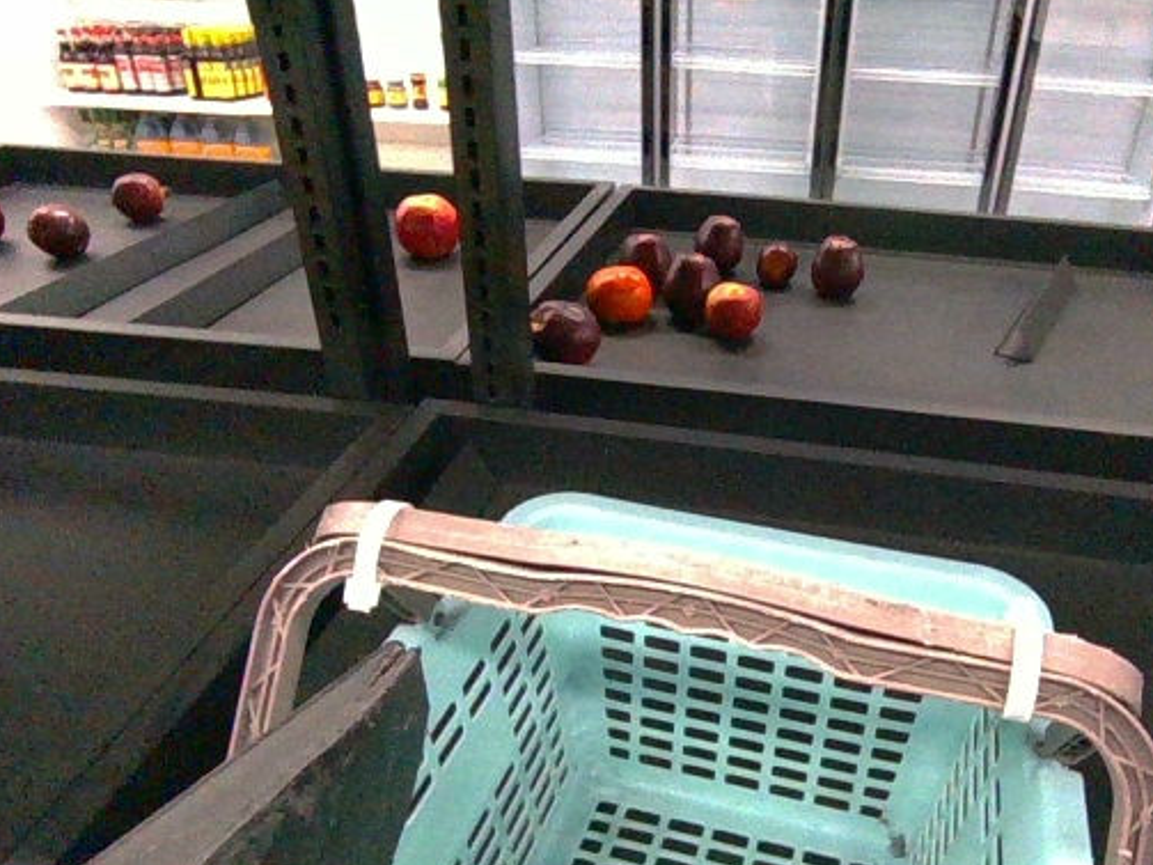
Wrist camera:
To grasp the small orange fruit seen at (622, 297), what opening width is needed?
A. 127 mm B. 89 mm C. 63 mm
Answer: B
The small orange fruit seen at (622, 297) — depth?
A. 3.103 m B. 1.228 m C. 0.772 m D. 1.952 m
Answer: B
